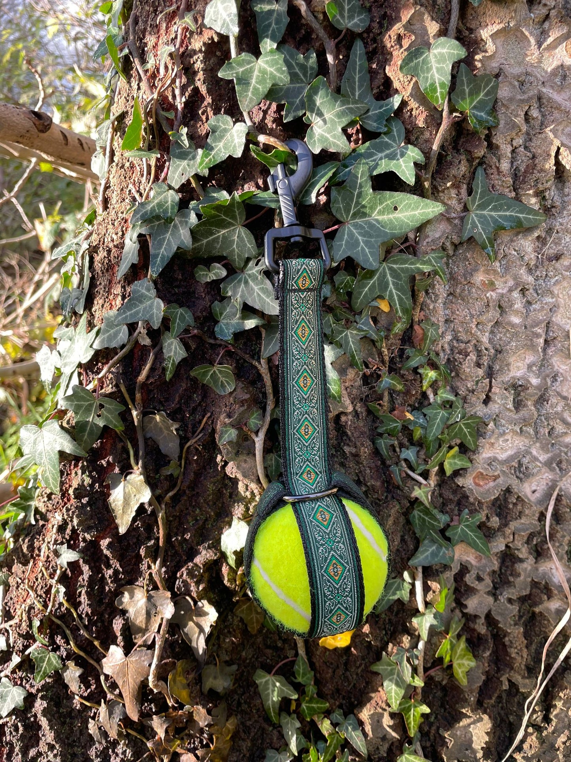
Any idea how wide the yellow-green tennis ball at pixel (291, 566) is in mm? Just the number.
64
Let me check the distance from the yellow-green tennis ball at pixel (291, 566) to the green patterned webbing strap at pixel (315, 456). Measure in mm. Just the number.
54
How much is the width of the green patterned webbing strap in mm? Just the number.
22
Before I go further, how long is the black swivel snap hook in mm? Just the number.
66
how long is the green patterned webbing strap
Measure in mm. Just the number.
177
